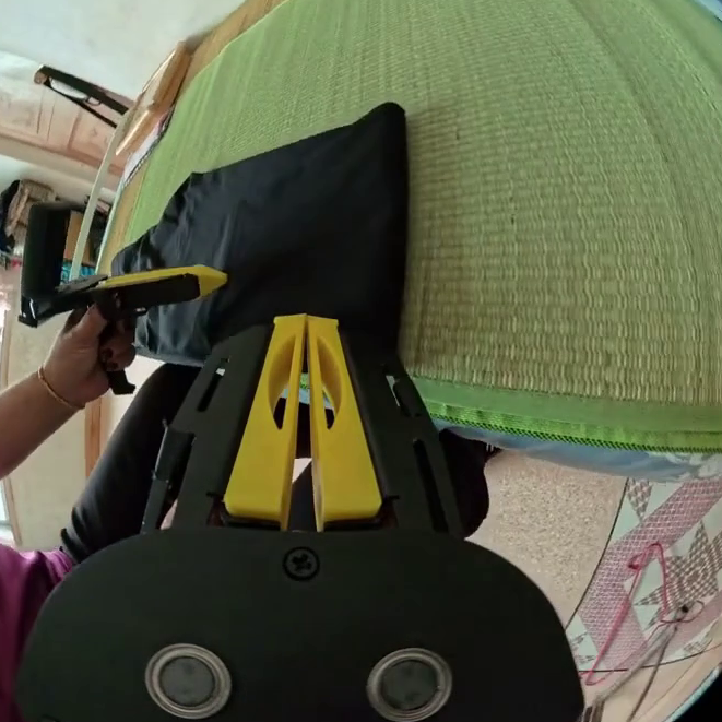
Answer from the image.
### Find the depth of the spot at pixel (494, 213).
Approx. 27.2cm

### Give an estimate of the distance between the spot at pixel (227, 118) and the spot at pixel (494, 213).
Approx. 74.9cm

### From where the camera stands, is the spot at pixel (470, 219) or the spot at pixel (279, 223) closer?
The spot at pixel (470, 219)

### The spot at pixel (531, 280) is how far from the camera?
Approx. 25.5cm

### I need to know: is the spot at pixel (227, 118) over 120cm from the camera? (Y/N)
N

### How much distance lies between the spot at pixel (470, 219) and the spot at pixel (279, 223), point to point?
Approx. 27.5cm

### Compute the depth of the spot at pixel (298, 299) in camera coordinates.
Approx. 38.0cm

